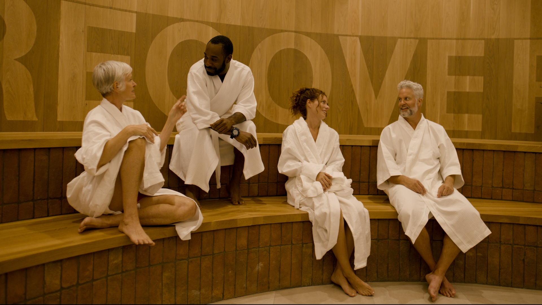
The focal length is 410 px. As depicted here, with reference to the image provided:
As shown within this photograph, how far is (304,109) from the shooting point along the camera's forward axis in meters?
3.23

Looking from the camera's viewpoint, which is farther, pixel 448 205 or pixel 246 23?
pixel 246 23

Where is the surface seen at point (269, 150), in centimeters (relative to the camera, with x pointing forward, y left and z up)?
(326, 1, 2)

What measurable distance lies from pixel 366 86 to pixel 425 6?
3.17 ft

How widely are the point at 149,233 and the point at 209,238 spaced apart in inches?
14.2

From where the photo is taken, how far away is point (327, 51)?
13.2ft

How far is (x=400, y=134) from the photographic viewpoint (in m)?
3.12

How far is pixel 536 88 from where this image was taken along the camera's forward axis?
3.85m

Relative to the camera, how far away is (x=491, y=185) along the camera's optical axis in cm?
330

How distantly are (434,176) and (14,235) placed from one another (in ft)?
8.54

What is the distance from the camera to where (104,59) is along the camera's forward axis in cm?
329

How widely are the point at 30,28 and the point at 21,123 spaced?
69 cm

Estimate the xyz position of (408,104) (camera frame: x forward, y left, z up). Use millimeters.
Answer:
(3129, -1038, 364)

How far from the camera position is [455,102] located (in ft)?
13.1

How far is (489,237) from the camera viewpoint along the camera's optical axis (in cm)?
277

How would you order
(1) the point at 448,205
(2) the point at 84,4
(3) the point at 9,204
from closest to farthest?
(3) the point at 9,204
(1) the point at 448,205
(2) the point at 84,4

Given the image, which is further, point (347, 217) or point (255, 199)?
point (255, 199)

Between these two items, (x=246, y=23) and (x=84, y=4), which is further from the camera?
(x=246, y=23)

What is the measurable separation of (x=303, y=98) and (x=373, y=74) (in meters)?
1.19

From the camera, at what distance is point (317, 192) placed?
271 centimetres

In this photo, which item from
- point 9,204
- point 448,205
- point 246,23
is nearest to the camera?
point 9,204

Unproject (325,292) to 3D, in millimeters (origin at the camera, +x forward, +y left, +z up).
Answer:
(2559, -336, -863)

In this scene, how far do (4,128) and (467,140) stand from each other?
3786 millimetres
